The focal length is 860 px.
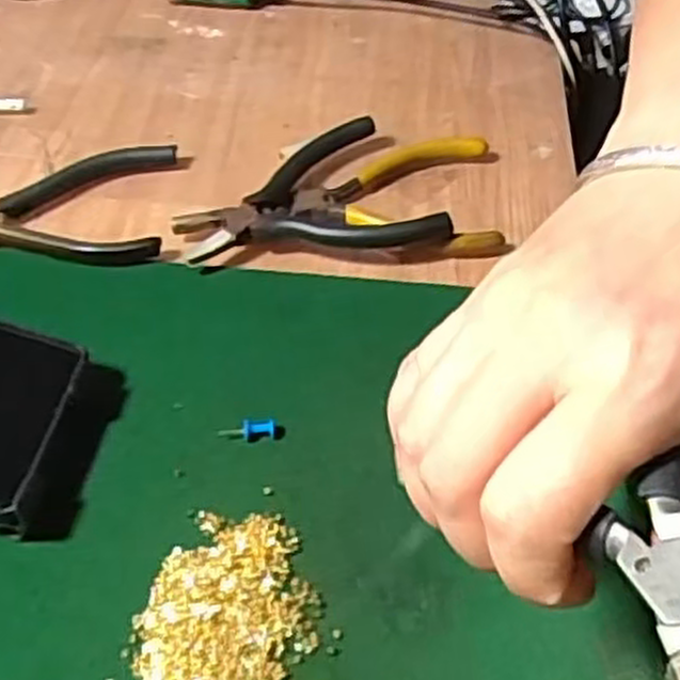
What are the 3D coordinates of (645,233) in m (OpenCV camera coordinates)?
(0.069, -0.024, 0.191)

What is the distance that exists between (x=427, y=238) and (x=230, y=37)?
239mm

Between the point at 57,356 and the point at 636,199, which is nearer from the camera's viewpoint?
the point at 636,199

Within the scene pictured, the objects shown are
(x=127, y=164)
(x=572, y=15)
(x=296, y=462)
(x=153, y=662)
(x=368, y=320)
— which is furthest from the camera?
(x=572, y=15)

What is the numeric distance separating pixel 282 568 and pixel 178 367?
0.333 ft

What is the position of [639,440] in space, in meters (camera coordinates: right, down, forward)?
(0.059, 0.019, 0.174)

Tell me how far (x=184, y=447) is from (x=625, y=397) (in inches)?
8.65

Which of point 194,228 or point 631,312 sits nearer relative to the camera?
point 631,312

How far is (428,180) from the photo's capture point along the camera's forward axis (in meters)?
0.455

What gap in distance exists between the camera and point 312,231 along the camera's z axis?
40.3cm

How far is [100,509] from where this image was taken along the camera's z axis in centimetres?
33.9

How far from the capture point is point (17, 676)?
30.8 centimetres

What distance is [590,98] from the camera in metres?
0.561

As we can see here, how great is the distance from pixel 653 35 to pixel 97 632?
0.268 metres

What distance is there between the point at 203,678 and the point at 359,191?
23.9cm

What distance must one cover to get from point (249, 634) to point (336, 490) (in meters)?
0.060

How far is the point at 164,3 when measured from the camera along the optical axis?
0.576 meters

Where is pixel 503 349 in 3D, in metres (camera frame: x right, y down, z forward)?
(0.037, 0.001, 0.195)

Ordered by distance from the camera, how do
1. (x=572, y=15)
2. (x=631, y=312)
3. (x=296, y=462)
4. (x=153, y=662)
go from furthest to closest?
(x=572, y=15)
(x=296, y=462)
(x=153, y=662)
(x=631, y=312)

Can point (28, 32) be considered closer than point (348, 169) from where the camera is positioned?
No

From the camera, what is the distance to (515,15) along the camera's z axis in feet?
1.764

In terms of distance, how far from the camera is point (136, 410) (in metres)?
0.366

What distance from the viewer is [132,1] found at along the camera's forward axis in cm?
57.6
